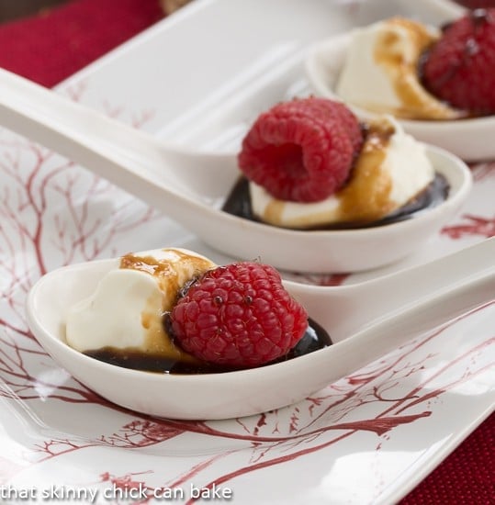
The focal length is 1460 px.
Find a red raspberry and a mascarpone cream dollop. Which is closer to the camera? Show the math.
Red raspberry: at (238, 317), depth: about 23.7 cm
Mascarpone cream dollop: at (365, 185), depth: about 28.3 cm
Compare the depths: 23.7 < 28.3
Closer: red raspberry
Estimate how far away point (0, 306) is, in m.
0.273
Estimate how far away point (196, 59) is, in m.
0.355
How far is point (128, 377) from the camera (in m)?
0.238
